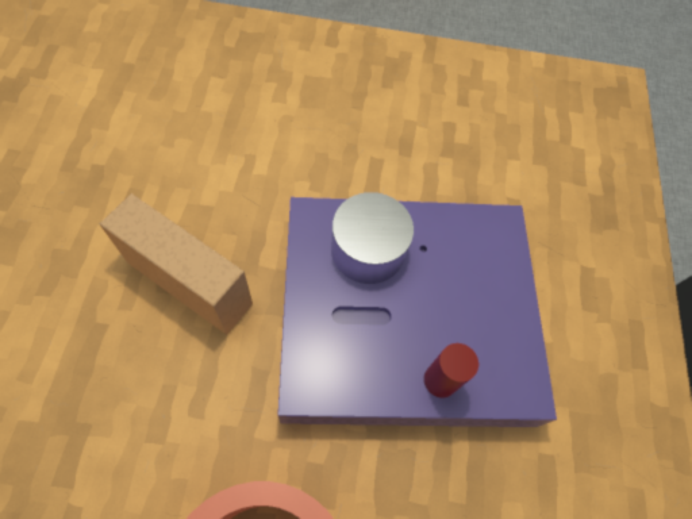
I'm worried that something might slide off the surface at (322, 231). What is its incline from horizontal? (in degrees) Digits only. 0
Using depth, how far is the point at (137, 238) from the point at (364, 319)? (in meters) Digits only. 0.152
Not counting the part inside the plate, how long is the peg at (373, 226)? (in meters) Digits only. 0.032
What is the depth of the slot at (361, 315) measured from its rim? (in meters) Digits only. 0.006
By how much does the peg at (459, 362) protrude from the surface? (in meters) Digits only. 0.045
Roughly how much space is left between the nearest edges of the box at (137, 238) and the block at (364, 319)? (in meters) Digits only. 0.024
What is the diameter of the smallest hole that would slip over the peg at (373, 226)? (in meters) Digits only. 0.051
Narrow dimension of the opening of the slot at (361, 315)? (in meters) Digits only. 0.012
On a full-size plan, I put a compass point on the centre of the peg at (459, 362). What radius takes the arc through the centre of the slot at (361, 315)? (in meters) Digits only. 0.064
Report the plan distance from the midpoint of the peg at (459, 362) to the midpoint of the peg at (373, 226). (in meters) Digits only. 0.099
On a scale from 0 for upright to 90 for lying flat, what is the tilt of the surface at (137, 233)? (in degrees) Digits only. 90
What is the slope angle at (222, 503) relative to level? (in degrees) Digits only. 0
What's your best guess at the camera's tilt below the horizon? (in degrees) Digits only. 64
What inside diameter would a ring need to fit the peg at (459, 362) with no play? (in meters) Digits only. 0.021
